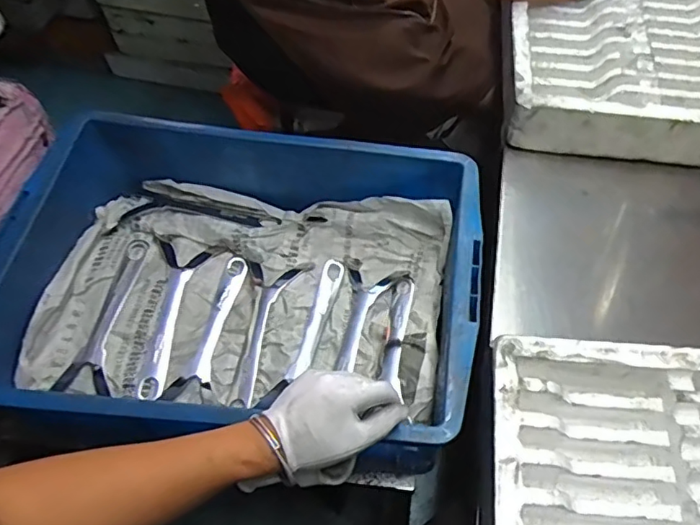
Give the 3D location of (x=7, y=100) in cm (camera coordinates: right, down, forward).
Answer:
(-35.3, -16.8, 63.0)

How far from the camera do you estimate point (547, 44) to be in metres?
0.82

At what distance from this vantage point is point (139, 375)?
65.2cm

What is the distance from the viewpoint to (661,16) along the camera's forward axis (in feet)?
2.72

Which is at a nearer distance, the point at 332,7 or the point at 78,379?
the point at 78,379

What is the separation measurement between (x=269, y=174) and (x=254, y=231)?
0.08 metres

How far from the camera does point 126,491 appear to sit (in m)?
0.43

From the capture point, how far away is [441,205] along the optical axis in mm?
672

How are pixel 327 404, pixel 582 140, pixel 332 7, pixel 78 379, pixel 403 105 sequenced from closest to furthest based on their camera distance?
pixel 327 404 → pixel 78 379 → pixel 582 140 → pixel 332 7 → pixel 403 105

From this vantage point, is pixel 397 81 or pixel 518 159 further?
pixel 397 81

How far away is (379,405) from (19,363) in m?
0.39

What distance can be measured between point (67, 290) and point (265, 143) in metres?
0.28

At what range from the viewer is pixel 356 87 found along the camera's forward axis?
889 mm

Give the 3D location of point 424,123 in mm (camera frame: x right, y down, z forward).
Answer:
(128, -237, 946)

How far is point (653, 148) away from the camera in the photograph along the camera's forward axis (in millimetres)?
734

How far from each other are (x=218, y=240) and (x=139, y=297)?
116 millimetres

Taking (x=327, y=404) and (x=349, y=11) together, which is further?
(x=349, y=11)

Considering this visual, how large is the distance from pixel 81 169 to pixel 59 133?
4.4 cm

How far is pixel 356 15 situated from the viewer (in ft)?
2.73

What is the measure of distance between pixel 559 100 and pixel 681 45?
0.904 ft

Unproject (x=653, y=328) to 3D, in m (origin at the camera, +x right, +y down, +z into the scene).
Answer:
(0.371, 0.081, 0.642)

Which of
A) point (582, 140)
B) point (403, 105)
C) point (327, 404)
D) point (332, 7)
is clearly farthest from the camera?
point (403, 105)

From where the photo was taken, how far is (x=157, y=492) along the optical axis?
0.43 metres
